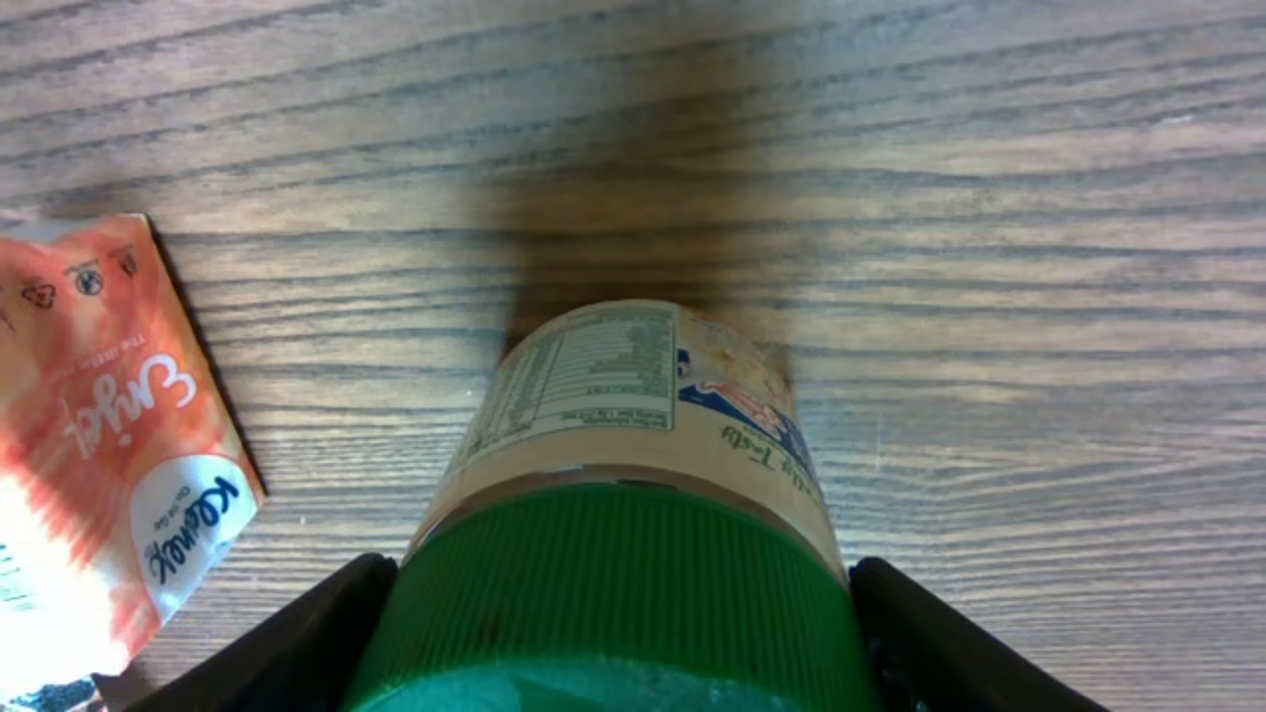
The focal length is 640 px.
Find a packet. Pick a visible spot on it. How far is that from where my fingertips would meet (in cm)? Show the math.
Where the fingertips would meet: pixel (626, 589), depth ≈ 9.5 cm
Packet: pixel (129, 481), depth ≈ 12.3 cm
Ahead = object depth - fingertip depth = 12.3 - 9.5 = 2.8 cm
Right of the fingertips ≈ -9.6 cm
Down from the fingertips ≈ -1.0 cm
Total distance = sqrt(ahead^2 + right^2 + down^2) = sqrt(2.8^2 + (-9.6)^2 + (-1.0)^2) = 10.0 cm
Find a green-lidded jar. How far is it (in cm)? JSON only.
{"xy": [622, 580], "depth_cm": 6.8}
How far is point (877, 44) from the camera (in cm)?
10.7
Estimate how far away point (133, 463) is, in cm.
12.5
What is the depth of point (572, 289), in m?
0.131
